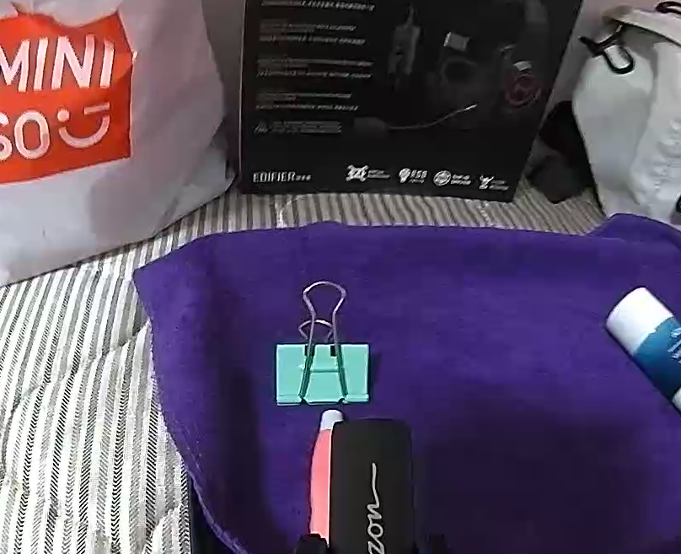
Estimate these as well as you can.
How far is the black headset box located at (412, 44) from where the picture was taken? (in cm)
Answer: 30.5cm
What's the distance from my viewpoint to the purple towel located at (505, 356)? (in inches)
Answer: 10.4in
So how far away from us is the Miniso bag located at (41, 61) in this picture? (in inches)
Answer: 7.7in
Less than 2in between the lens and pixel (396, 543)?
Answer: nope
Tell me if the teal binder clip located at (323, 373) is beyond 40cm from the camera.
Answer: nope
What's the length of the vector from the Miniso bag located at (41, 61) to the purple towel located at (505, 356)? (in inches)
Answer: 10.8in
